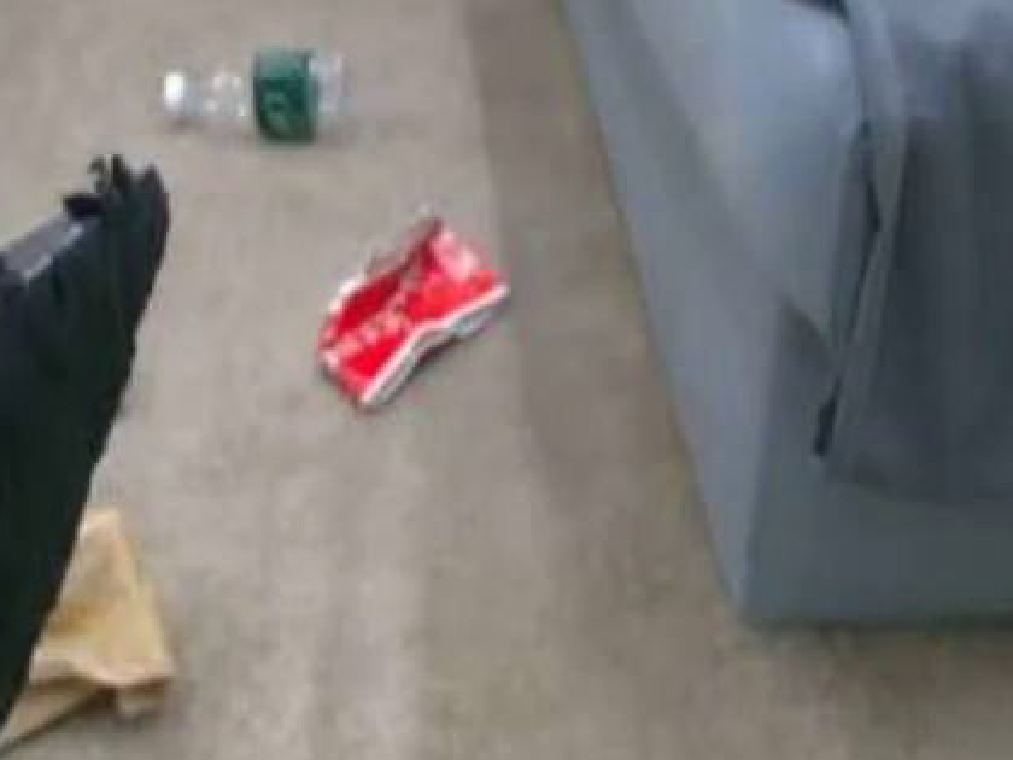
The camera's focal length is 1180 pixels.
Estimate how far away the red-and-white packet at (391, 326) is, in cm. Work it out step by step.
True size ≈ 15.7 cm
Edge pixels: (335, 383), (471, 247)
Apparent size = √((471 - 335)² + (383 - 247)²) = 192 px
Distance = focal length · true size / apparent size = 1180 · 15.7 / 192 = 96.5 cm
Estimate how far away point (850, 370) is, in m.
0.555
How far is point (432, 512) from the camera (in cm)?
78.5
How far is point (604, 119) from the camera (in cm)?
109.8
